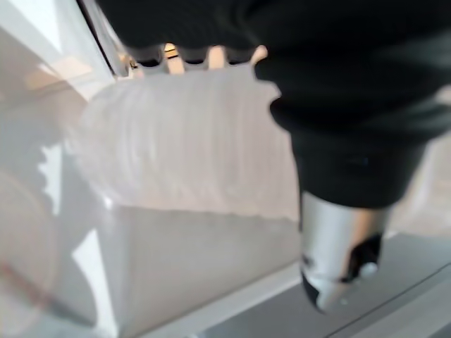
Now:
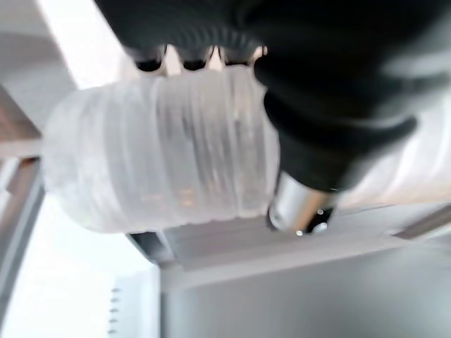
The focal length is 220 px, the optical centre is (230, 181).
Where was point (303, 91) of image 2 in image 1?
on the gripper
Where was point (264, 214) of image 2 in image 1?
moved
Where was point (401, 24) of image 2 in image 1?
on the gripper
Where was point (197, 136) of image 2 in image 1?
moved
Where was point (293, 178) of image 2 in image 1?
on the gripper
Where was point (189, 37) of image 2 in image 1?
on the gripper
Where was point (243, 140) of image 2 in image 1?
moved
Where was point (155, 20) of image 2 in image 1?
on the gripper
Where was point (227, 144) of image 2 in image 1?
moved
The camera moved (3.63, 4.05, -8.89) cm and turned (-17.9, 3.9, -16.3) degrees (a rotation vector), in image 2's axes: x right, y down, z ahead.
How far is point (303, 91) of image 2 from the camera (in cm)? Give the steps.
In image 1: it moves with the camera, so can't triangulate
Estimated depth: about 5.8 cm
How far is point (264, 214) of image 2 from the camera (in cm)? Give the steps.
In image 1: it moved, so can't triangulate
Estimated depth: about 10.9 cm
